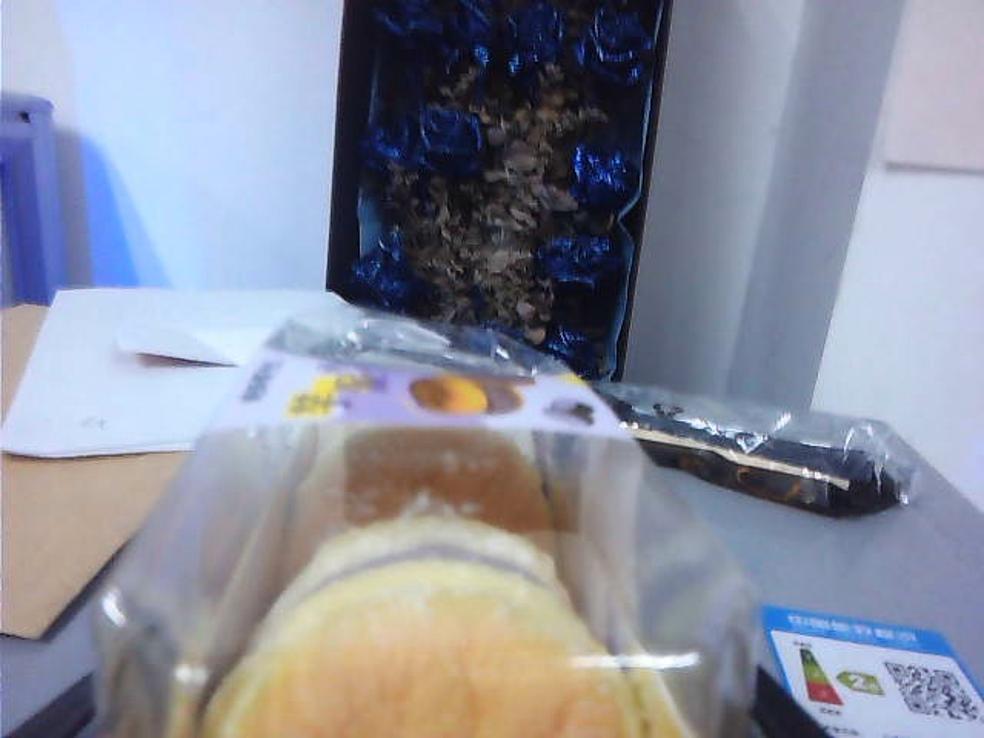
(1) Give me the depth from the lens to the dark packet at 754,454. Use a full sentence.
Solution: The dark packet at 754,454 has a depth from the camera of 23.7 cm.
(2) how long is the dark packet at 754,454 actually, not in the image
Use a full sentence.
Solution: Taking its longest dimension, the dark packet at 754,454 measures about 9.3 cm.
